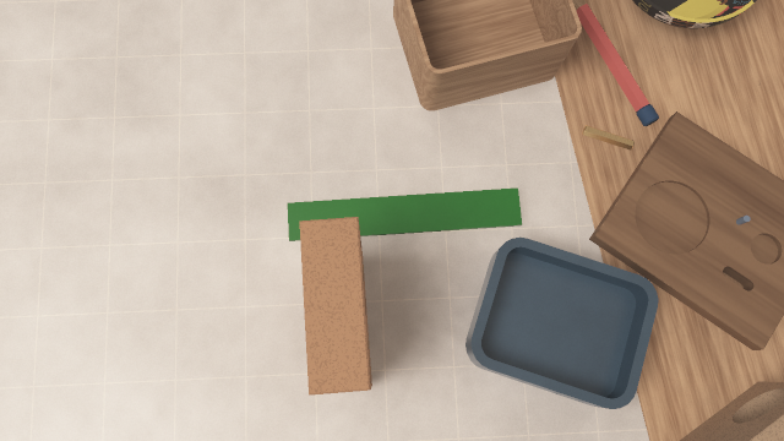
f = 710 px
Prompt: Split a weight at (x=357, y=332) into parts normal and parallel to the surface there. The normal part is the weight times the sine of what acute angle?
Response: 90 deg

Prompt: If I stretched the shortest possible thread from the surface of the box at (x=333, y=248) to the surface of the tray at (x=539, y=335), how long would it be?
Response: 2.2 inches

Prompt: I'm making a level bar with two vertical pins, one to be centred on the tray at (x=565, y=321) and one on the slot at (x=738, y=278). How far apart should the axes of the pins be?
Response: 4.3 inches

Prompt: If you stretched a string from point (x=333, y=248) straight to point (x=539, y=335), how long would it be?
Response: 6.3 inches

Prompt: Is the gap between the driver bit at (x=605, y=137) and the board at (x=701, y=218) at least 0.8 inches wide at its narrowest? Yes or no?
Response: no

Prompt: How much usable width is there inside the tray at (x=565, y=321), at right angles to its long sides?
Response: 2.6 inches

